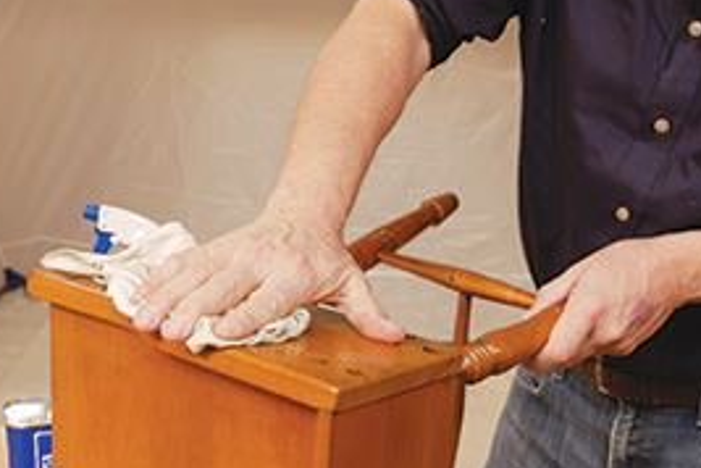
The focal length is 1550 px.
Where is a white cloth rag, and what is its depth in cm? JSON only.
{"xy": [143, 264], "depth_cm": 124.3}
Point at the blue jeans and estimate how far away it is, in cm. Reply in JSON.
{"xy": [641, 445], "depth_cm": 154.6}
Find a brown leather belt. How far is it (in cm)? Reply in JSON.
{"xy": [691, 393], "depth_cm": 151.3}
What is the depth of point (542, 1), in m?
1.499
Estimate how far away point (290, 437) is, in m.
1.094
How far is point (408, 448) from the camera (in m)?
1.148
